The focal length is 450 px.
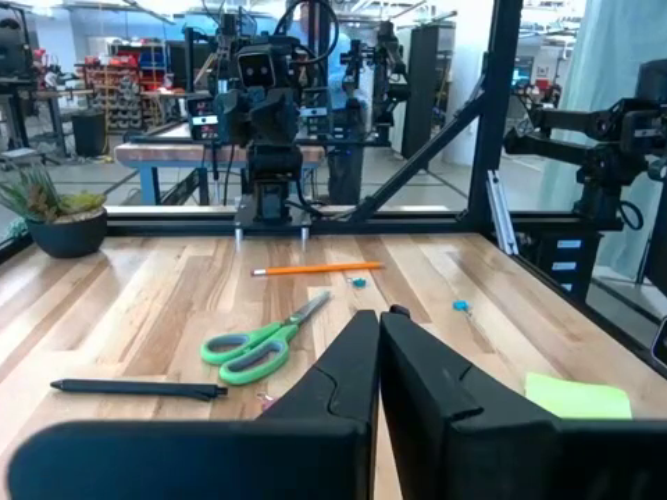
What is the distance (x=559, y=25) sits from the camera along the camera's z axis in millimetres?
4521

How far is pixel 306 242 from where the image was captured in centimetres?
73.1

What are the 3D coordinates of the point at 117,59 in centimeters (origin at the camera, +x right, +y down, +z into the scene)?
(-226.6, -200.5, 474.7)

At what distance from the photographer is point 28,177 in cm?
61.1

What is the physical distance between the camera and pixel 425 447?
0.230ft

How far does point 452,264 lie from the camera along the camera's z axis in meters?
0.660

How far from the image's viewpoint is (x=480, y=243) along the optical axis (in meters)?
0.752

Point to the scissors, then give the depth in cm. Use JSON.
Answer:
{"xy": [260, 342], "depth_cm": 44.0}

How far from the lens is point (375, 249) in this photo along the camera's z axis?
71.1 centimetres

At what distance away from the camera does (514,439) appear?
0.142 feet

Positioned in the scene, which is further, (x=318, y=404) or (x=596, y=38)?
(x=596, y=38)

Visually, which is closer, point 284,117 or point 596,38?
point 284,117

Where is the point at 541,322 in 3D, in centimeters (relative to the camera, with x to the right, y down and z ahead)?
(23.3, 8.2, 49.7)

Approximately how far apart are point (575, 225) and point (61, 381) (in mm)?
813

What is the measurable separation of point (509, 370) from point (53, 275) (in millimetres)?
561

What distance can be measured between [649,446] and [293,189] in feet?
2.494

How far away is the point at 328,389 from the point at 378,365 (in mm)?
14

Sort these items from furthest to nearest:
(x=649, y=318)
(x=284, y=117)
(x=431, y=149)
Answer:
(x=649, y=318), (x=431, y=149), (x=284, y=117)
